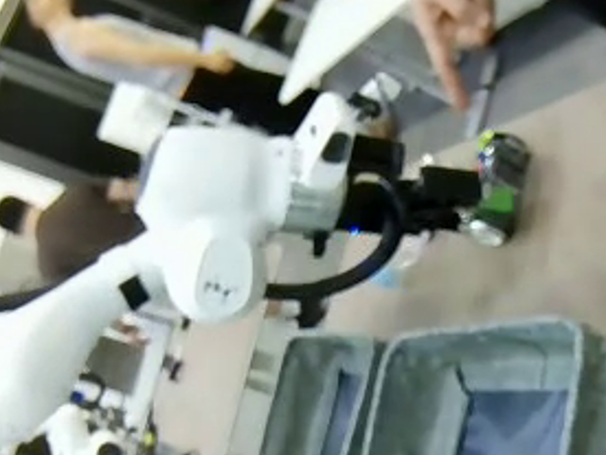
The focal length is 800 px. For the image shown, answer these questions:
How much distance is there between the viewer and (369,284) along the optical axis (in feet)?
3.65

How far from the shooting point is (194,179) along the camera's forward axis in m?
0.70

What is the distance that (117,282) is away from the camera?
0.74 metres

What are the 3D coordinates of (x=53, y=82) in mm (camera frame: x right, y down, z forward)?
(-2002, -1178, 6186)

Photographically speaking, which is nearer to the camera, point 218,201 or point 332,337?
point 218,201

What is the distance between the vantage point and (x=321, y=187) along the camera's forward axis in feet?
2.35

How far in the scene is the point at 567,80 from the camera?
102.10 inches

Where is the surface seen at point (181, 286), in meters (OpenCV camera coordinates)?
(-0.111, 0.051, 0.721)

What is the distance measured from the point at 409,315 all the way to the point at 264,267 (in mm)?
282

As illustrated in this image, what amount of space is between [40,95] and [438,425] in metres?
6.02

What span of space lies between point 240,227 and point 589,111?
1.167 feet

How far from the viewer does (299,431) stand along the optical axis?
108.1cm

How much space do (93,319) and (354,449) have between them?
0.975ft

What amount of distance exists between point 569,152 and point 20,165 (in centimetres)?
592.2

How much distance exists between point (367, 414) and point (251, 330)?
1.25 metres

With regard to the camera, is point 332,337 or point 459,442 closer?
point 459,442

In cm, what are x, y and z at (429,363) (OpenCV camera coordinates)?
(12.2, 13.2, 76.7)

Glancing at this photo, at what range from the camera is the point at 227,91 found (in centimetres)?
347.7

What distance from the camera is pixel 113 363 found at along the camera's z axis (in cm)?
622.1

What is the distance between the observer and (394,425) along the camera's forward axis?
0.75 m
